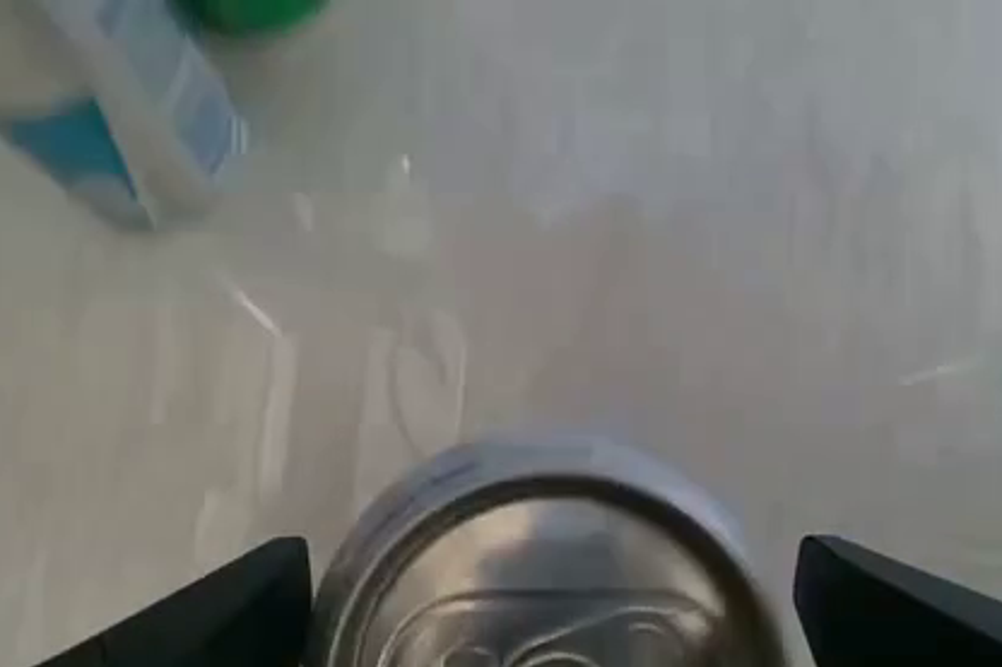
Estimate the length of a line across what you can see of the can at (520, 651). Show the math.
Actual span: about 5.3 cm
Opposite edges: (309, 651), (781, 651)
Apparent span = 781 - 309 = 472 px
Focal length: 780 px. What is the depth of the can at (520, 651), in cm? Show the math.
Distance from the camera = focal length * actual span / apparent span = 780 * 5.3 / 472 = 8.8 cm
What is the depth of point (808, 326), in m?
0.22
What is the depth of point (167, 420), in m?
0.21
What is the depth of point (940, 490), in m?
0.22
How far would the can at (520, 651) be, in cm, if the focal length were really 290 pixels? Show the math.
Distance from the camera = focal length * actual span / apparent span = 290 * 5.3 / 472 = 3.3 cm
